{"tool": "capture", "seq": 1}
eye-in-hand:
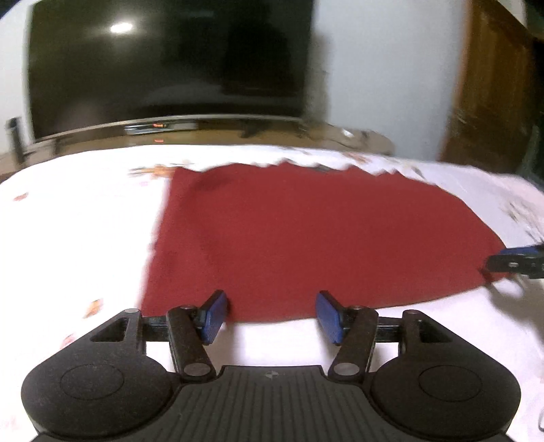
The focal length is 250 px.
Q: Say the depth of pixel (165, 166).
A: About 36.3 cm from the camera.
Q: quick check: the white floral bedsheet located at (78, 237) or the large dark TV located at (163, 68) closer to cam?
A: That would be the white floral bedsheet.
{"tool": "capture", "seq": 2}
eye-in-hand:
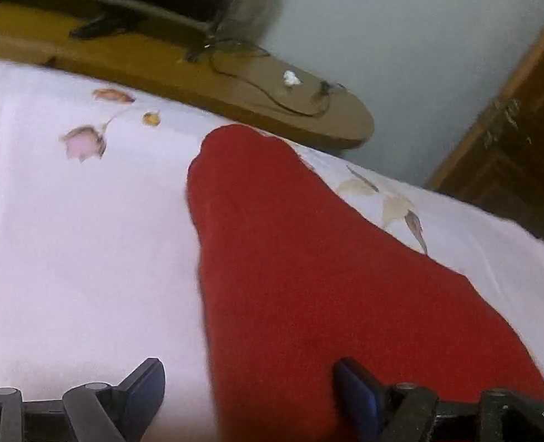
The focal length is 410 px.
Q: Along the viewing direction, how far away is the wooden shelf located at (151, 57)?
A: That's 66.7 cm.
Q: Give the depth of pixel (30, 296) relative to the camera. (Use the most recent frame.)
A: Pixel (30, 296) sits about 15.0 cm away.
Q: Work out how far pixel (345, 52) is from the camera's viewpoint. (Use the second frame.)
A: It's 110.6 cm away.
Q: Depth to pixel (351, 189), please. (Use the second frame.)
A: Pixel (351, 189) sits about 38.4 cm away.
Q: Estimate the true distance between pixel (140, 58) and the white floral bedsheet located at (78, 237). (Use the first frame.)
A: ~84.1 cm
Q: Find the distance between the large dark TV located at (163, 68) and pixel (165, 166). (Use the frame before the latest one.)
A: That's roughly 64.1 cm.
